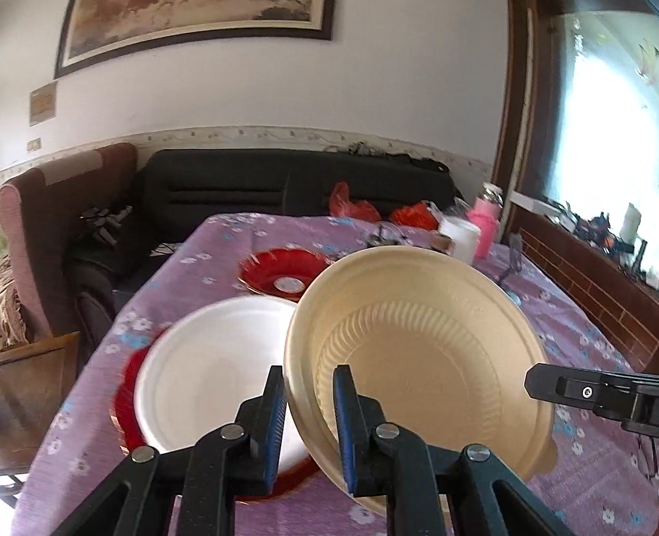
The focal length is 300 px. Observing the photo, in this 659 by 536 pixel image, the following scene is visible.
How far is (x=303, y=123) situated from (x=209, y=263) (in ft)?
4.591

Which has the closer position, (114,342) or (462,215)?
(114,342)

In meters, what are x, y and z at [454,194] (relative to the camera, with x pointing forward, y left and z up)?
(1.608, -0.735, 0.444)

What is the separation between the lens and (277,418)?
0.084 m

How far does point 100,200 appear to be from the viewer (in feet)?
3.640

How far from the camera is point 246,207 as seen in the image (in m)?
1.470

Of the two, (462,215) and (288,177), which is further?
(288,177)

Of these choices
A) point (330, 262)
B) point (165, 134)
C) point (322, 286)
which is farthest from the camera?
point (165, 134)

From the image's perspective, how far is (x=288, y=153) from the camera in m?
1.498

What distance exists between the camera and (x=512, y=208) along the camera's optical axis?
142.9 centimetres

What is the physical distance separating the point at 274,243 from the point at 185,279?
221 mm

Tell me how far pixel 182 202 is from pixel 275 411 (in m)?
1.572

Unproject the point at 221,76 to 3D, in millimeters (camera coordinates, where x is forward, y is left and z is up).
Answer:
(1384, 601, 1138)

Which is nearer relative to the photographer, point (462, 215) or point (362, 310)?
point (362, 310)

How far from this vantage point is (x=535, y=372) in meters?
0.121

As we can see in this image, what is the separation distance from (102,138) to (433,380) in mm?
2165

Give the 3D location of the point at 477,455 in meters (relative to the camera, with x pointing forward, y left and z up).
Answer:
(0.060, -0.041, -0.048)

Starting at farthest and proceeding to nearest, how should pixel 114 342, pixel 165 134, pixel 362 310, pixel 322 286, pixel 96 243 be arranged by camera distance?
pixel 165 134, pixel 96 243, pixel 114 342, pixel 362 310, pixel 322 286

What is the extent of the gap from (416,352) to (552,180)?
5.823 ft

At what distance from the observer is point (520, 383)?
0.138 meters

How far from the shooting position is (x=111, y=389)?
0.215m

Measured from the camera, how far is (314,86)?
4.918ft

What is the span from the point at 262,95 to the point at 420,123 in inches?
37.97
